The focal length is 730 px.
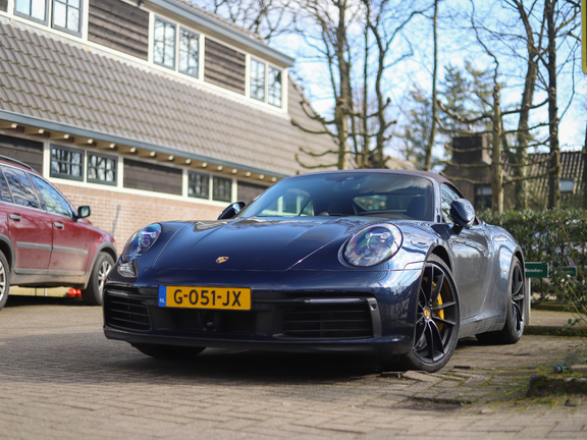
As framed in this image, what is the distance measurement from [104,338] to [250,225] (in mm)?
2244

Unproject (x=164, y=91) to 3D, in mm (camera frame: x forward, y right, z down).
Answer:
(17616, -3127, -3127)

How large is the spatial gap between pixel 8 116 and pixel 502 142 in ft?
50.1

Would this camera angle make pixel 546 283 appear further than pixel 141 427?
Yes

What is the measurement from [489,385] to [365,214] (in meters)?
1.53

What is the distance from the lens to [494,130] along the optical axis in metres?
15.7

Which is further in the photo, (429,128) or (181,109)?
(429,128)

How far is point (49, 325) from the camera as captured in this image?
292 inches

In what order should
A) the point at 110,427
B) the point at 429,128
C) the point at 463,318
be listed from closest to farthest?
the point at 110,427
the point at 463,318
the point at 429,128

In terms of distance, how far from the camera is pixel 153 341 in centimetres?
434

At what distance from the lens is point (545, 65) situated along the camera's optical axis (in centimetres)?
1994

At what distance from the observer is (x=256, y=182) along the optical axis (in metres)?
20.9

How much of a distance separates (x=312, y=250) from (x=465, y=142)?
40389 mm

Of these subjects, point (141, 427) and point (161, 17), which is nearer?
point (141, 427)

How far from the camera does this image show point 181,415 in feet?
10.7

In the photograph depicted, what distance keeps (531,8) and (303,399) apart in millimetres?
19085

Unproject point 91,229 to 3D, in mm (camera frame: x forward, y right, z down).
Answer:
(10515, -2930, 140)

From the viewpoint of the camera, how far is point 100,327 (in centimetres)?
730

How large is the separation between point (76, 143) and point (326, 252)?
11.6 m

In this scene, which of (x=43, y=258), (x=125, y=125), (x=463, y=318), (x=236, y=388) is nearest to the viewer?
(x=236, y=388)

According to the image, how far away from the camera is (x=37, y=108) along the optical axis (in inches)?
522

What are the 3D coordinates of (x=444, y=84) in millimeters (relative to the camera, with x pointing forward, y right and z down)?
(48779, 10153, -9128)

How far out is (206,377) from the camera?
14.2 feet
